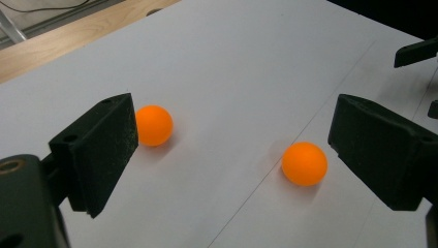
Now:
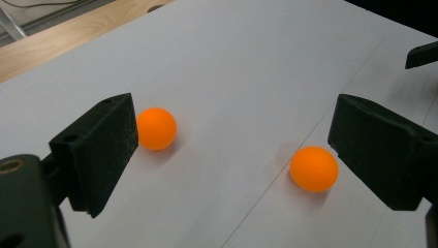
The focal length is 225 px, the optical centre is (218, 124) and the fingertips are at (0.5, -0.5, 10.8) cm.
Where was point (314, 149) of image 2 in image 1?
[305, 145]
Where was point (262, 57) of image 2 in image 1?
[258, 58]
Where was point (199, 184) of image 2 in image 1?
[194, 179]
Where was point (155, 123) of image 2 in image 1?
[152, 120]
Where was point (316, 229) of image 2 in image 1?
[307, 222]
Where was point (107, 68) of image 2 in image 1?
[107, 69]
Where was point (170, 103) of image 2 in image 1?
[167, 102]
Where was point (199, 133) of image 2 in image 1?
[195, 131]
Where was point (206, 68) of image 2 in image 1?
[202, 69]
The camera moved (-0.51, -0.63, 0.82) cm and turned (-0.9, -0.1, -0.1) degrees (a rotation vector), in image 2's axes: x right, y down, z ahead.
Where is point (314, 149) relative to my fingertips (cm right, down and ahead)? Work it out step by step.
In image 1: (305, 145)
Lens distortion: small
With the camera's turn undone = (305, 145) rotated by (0.9, 0.1, 0.1) degrees = (305, 142)
Disparity in x = 305 − 314 = -9 px, too small to triangulate
Estimated depth ≈ 19.4 cm
Right of the camera = (x − centre x) × depth ÷ focal length = (314 − 218) × 19.4 ÷ 225 = 8.3 cm
Down from the camera = (y − centre y) × depth ÷ focal length = (149 − 124) × 19.4 ÷ 225 = 2.2 cm
Offset = (right, down, depth) − fingertips = (8.3, 2.2, 19.4) − (0.5, -0.5, 10.8) = (7.8, 2.7, 8.6) cm
Between the fingers? no
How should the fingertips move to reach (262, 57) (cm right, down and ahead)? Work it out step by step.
In image 1: (258, 58)
Lens distortion: small
With the camera's turn undone = (258, 58) rotated by (0.9, 0.1, 0.1) degrees = (259, 54)
Disparity in x = 259 − 262 = -3 px, too small to triangulate
Estimated depth ≈ 31.0 cm
Right of the camera = (x − centre x) × depth ÷ focal length = (262 − 218) × 31.0 ÷ 225 = 6.1 cm
Down from the camera = (y − centre y) × depth ÷ focal length = (57 − 124) × 31.0 ÷ 225 = -9.2 cm
Offset = (right, down, depth) − fingertips = (6.1, -9.2, 31.0) − (0.5, -0.5, 10.8) = (5.6, -8.7, 20.2) cm
Between the fingers? no
